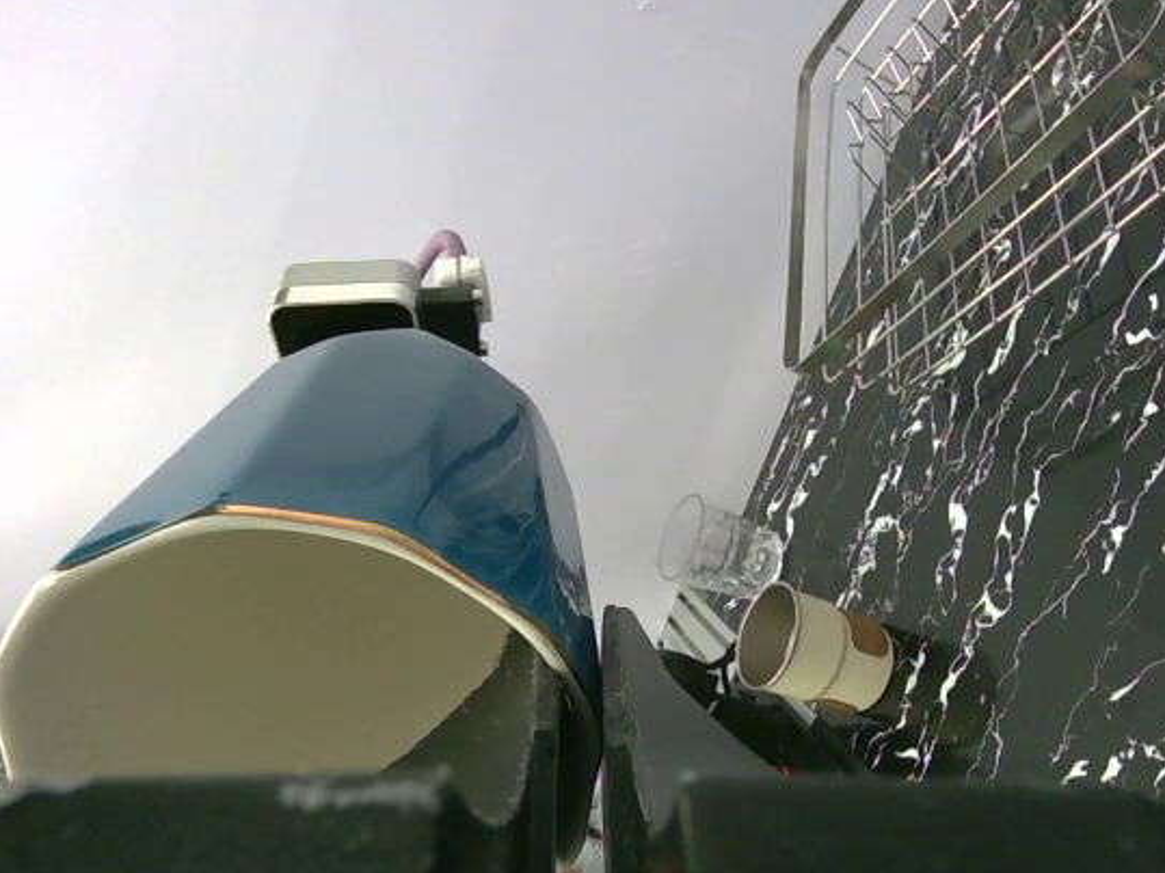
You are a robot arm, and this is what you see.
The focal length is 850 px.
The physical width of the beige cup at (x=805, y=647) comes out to 6.8 centimetres.
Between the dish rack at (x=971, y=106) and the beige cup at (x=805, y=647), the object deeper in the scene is the dish rack.
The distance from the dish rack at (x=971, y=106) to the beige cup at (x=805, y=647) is 49.4 centimetres.
